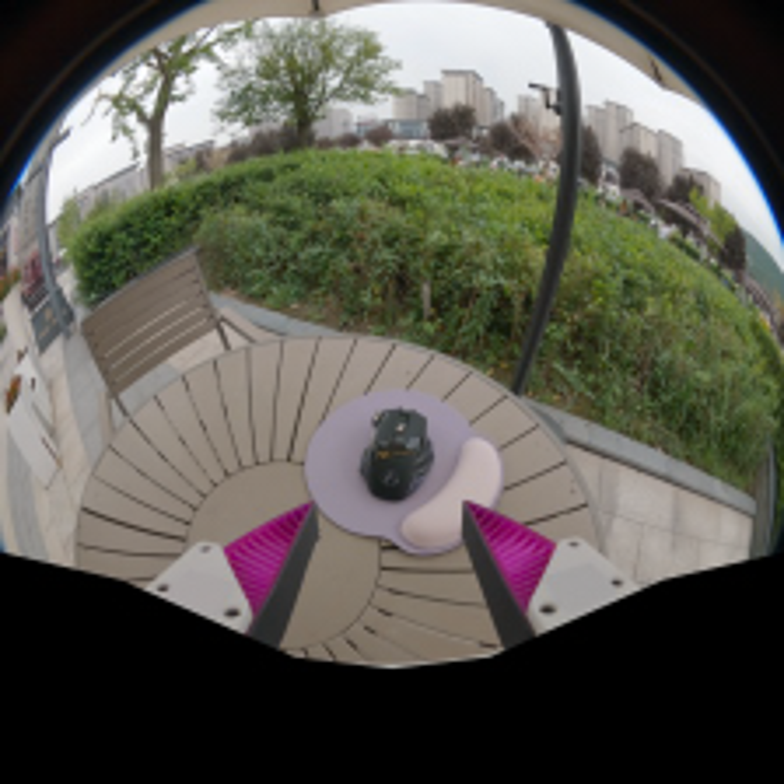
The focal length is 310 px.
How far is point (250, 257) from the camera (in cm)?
209.0
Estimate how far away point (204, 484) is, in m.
0.35
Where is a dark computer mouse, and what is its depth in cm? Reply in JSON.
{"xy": [397, 460], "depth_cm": 34.4}
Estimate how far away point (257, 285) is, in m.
2.16
